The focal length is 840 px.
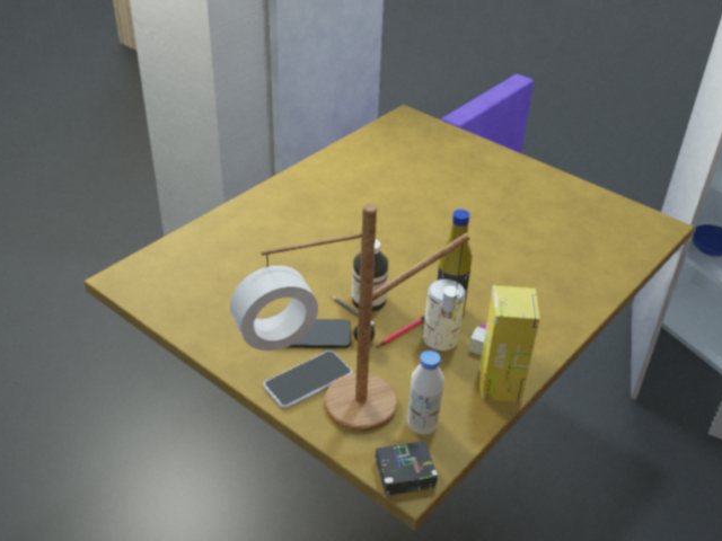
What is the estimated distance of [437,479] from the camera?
1.289m

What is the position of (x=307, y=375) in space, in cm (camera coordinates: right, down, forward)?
(-9.4, 18.5, 147.0)

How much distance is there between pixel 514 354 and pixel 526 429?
99.5cm

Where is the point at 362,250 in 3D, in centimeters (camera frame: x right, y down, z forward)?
(0.2, -2.9, 121.7)

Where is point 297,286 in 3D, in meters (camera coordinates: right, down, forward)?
(-0.087, 0.022, 1.146)

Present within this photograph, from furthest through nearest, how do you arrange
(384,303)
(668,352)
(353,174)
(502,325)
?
(668,352)
(353,174)
(384,303)
(502,325)

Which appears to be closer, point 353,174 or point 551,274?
point 551,274

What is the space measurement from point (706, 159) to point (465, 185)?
57.0cm

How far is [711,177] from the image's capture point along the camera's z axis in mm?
1931

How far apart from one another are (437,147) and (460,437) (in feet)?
3.073

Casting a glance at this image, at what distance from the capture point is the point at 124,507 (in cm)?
207.2

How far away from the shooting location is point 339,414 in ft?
4.580

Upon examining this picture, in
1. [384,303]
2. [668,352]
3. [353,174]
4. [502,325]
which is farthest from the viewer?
[668,352]

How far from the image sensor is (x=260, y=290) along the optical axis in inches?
44.70

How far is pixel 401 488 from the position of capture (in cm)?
128.4

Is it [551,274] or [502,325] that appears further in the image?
[551,274]

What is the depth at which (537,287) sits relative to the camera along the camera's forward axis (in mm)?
1691

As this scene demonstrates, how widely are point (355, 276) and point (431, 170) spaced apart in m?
0.540

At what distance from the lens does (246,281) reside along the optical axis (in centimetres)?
115.7

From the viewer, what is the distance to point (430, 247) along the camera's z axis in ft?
5.857

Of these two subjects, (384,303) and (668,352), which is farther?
(668,352)

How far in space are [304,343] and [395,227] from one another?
42.1cm

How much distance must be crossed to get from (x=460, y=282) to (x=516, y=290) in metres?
0.180
